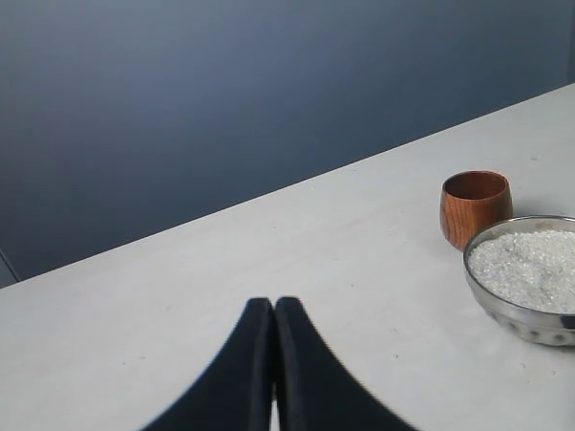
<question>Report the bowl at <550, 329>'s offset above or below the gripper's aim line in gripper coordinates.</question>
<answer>150 mm down</answer>
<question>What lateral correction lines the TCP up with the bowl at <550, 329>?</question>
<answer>223 mm to the right</answer>
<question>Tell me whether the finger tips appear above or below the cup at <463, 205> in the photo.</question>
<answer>Below</answer>
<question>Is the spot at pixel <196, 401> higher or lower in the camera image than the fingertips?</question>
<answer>Lower</answer>
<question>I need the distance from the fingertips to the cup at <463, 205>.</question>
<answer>Approx. 448 mm</answer>
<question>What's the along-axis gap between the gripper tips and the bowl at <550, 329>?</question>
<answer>Approx. 219 mm</answer>
